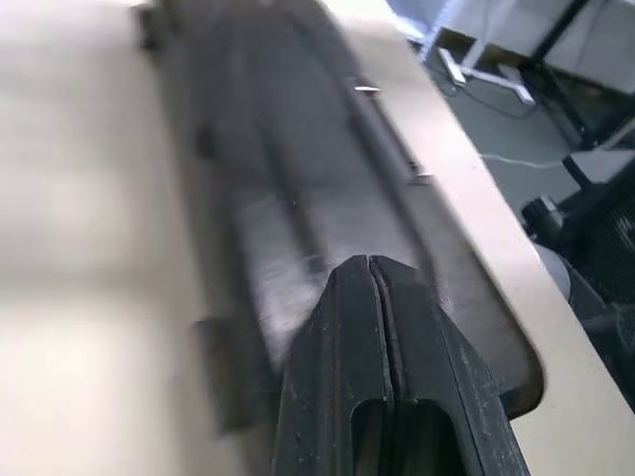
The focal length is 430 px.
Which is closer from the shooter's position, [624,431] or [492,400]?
[492,400]

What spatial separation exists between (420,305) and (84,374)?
0.262ft

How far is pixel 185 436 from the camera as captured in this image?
9.8cm

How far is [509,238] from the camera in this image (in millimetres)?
196

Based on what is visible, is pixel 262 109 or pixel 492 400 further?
pixel 262 109

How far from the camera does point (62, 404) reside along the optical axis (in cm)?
9.5

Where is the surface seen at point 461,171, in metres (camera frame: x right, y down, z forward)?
(0.072, -0.034, 0.214)

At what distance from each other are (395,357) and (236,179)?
7.6cm

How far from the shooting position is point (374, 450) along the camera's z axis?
0.060 metres

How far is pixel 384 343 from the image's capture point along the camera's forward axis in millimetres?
64

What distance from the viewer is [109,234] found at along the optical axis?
0.404 ft

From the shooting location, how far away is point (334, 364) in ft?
0.201

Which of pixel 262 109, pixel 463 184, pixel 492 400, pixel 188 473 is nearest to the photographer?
pixel 492 400

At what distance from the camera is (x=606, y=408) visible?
153 mm

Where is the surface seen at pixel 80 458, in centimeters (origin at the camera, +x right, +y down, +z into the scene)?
(-5.0, 4.7, 9.1)

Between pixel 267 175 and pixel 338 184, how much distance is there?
0.074ft

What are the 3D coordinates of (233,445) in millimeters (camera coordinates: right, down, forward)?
(-20, 48, 100)

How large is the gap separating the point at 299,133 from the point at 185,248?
0.053 m

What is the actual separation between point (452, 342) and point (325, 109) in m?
0.114

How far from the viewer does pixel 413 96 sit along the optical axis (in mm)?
243

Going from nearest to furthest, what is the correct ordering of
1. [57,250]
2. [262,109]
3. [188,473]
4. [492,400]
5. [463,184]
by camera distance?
[492,400] < [188,473] < [57,250] < [262,109] < [463,184]

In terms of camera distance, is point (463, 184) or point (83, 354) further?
point (463, 184)

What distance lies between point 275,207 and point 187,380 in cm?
4.9
